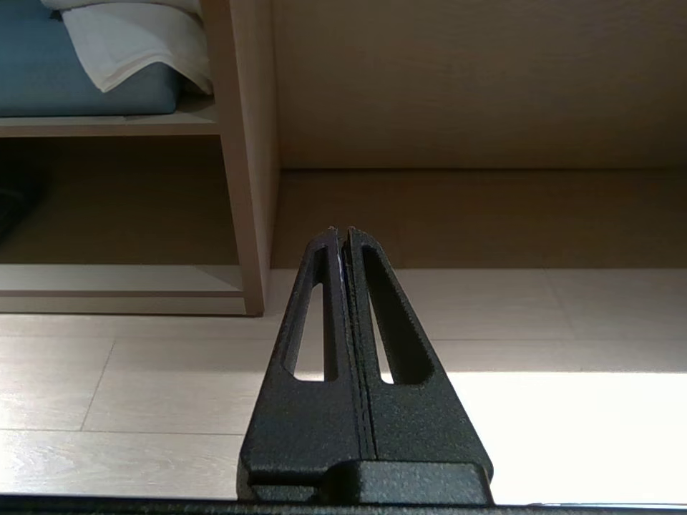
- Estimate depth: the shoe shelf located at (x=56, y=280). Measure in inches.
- About 34.7 in from the camera.
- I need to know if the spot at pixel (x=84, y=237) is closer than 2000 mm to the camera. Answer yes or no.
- yes
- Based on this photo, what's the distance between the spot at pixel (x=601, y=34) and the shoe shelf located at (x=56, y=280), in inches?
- It comes to 50.4 in.
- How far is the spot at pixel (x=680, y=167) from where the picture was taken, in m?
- 1.340 m, roughly.
